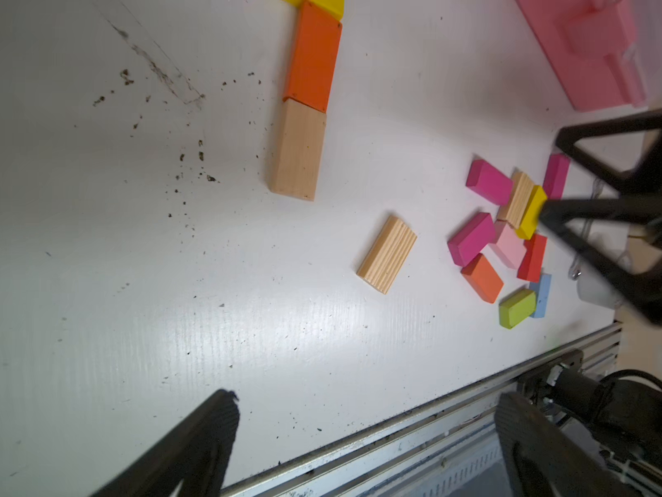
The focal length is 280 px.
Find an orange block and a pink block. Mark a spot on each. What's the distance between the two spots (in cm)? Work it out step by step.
Orange block: pixel (316, 45), depth ≈ 18.9 cm
Pink block: pixel (476, 235), depth ≈ 29.9 cm
Gap across the image ≈ 19.1 cm
Depth gap = 29.9 - 18.9 = 11.0 cm
Distance = sqrt(gap across the image^2 + depth gap^2) = sqrt(19.1^2 + 11.0^2) = 22.0 cm
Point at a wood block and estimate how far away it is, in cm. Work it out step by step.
Position in the image: (382, 264)
Opposite edges: (370, 284), (405, 224)
Apparent size = sqrt((405 - 370)^2 + (284 - 224)^2) = 69 px
Actual size ≈ 6.1 cm
Distance from the camera = focal length * actual size / apparent size = 280 * 6.1 / 69 = 24.8 cm
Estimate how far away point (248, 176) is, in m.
0.191
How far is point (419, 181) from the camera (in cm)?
26.8
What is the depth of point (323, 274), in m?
0.229
